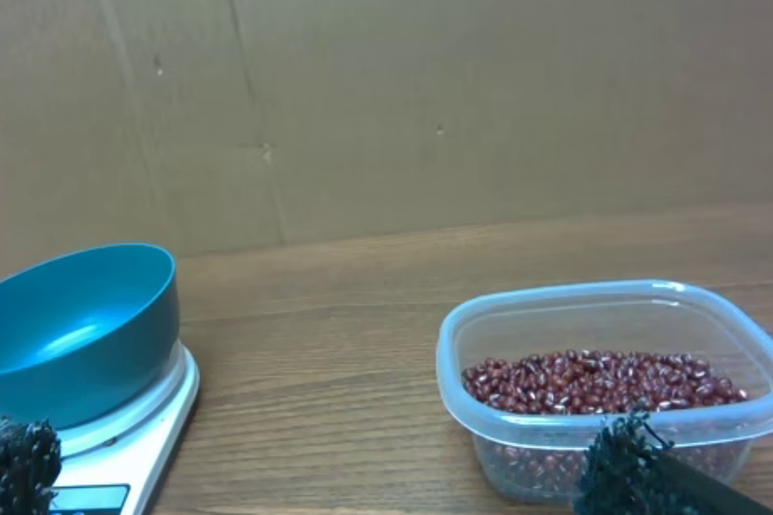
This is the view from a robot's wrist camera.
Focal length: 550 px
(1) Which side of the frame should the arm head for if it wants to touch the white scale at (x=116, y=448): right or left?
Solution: left
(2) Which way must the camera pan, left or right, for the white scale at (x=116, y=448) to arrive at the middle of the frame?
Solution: left
